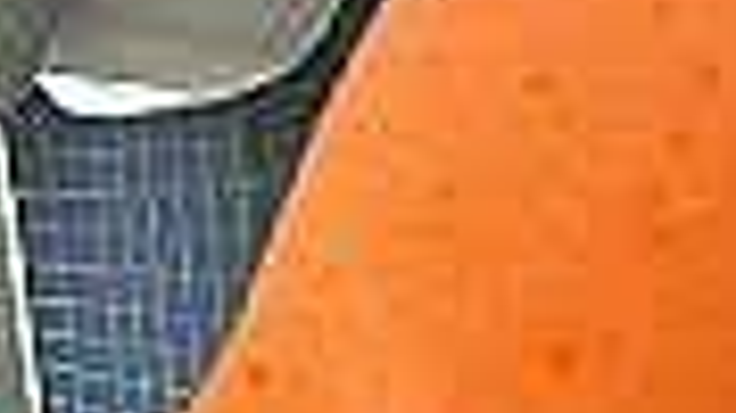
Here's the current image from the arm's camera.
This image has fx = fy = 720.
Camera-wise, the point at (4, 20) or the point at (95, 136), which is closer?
the point at (4, 20)
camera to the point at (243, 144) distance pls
83.5 centimeters
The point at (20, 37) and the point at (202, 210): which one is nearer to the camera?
the point at (20, 37)
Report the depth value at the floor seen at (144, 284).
97.2 centimeters
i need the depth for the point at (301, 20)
72.4 centimeters
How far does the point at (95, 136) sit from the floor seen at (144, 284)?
21.2 centimeters
